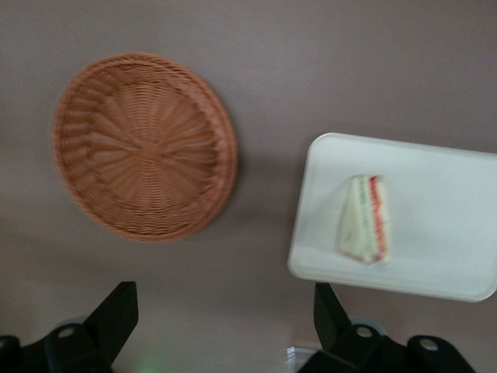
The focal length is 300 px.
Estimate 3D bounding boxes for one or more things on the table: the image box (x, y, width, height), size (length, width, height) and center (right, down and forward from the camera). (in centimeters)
round wicker basket: [53, 53, 185, 189]; [28.2, 28.1, 6.0]; [-16.1, -5.5, 48.8] cm

